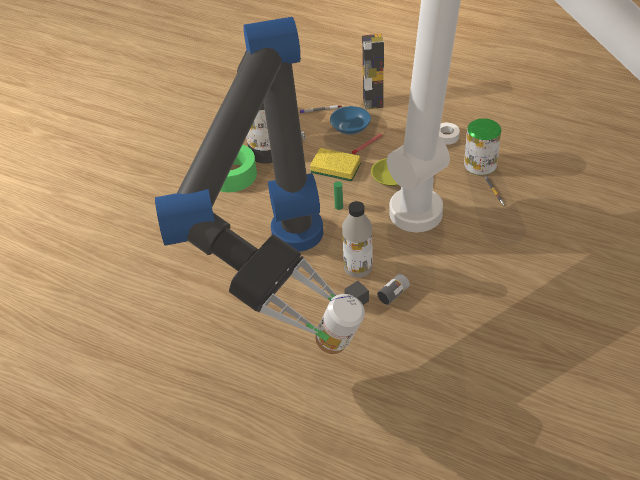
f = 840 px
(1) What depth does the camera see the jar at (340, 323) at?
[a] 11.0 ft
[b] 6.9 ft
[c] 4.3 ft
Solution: c
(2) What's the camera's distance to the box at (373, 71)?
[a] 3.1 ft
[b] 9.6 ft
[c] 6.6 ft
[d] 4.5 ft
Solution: c
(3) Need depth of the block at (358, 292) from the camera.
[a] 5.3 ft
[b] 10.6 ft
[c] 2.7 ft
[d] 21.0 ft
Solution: a
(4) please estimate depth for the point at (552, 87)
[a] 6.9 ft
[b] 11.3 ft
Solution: a
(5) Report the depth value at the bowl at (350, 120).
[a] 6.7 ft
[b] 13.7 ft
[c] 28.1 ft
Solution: a
